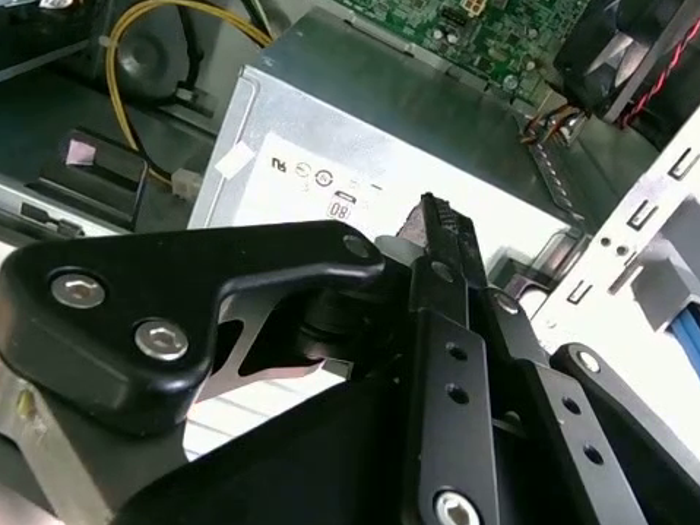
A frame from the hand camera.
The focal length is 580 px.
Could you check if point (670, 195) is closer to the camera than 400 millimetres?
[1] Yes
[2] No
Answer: [1] Yes
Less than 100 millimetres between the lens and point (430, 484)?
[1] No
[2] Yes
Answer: [2] Yes
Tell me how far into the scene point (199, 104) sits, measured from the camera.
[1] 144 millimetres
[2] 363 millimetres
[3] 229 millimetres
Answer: [2] 363 millimetres
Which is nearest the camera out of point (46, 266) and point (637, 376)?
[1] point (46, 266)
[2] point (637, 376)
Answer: [1] point (46, 266)
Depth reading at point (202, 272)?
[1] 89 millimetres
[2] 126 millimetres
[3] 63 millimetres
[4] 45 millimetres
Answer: [1] 89 millimetres
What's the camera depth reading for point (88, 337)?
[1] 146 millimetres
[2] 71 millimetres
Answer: [2] 71 millimetres
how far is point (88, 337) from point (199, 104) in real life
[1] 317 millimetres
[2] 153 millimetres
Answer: [1] 317 millimetres
